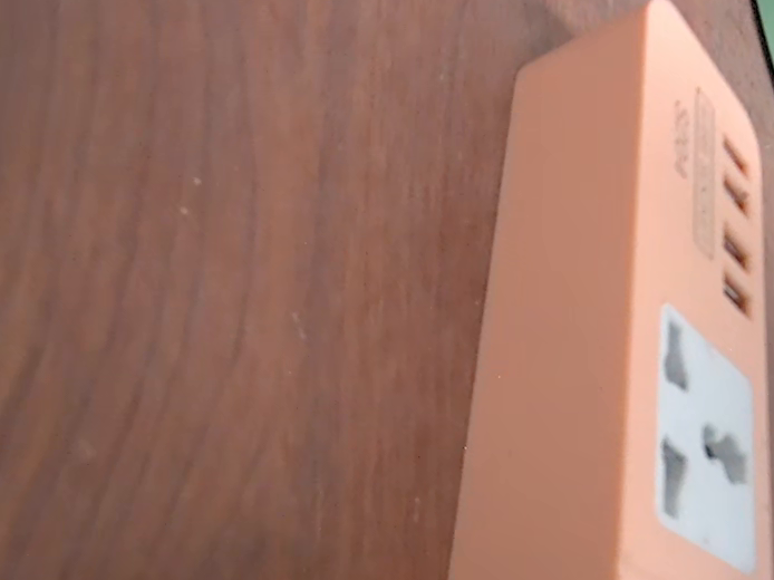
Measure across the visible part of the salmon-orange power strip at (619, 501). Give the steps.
Real size ≈ 5.2 cm
Edge pixels: (458, 503), (768, 500)
Apparent size = sqrt((768 - 458)^2 + (503 - 500)^2) = 310 px
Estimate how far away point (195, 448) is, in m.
0.087
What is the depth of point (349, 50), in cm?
11.7
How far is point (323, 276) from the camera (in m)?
0.105
